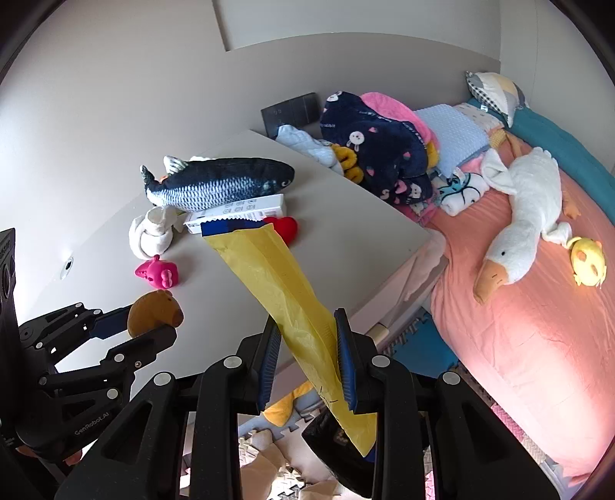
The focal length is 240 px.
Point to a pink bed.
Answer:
(538, 308)

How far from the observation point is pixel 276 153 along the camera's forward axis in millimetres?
413

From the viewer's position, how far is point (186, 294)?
0.852 feet

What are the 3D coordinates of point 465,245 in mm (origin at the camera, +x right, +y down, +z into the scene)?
(442, -35, 554)

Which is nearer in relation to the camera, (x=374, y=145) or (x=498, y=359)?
(x=374, y=145)

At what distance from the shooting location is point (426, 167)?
45.1cm

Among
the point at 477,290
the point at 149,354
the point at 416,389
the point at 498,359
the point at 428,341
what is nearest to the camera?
the point at 416,389

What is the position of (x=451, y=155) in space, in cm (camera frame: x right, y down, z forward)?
(43.6, -31.2, 57.1)

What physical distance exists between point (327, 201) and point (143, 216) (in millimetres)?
277

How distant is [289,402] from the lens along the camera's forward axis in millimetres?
776

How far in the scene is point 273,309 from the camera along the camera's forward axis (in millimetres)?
109

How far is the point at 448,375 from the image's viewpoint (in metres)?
0.066

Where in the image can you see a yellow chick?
[586,265]

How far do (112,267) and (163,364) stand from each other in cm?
23.5

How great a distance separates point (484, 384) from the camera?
628 mm

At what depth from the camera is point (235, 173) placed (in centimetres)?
27.0

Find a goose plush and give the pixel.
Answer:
(527, 215)

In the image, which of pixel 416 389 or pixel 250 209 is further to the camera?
pixel 250 209

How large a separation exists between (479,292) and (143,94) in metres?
0.879

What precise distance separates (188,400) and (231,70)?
1.927ft
